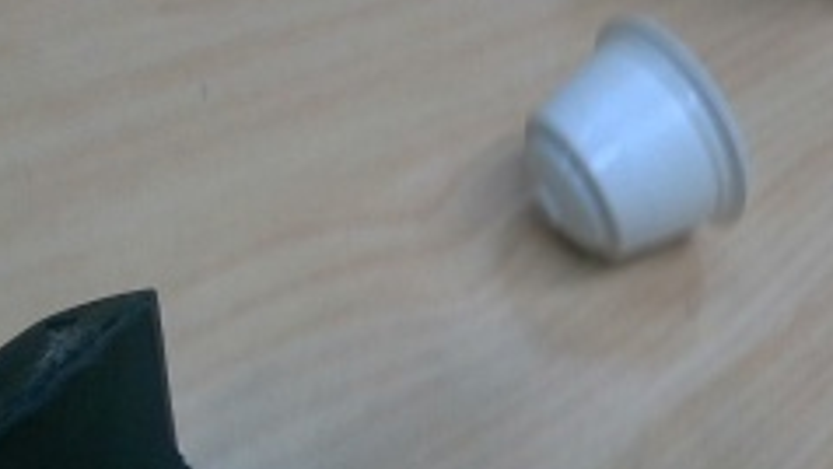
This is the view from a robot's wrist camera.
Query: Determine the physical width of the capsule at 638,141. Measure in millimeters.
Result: 43
